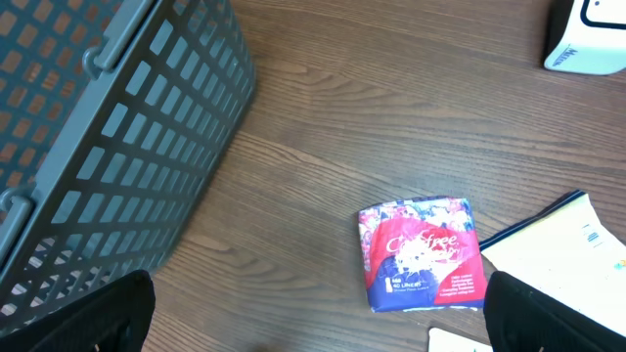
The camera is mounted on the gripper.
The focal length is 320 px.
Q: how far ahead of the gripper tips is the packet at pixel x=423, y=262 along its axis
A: The axial distance from the jaws to the packet at pixel x=423, y=262 is 202 millimeters.
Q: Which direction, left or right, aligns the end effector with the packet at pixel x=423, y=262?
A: Horizontally, the packet at pixel x=423, y=262 is offset from the gripper to the right.
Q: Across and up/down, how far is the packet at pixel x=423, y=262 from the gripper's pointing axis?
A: To center the packet at pixel x=423, y=262 on the tool axis, the gripper moves 120 millimeters right and 166 millimeters down.
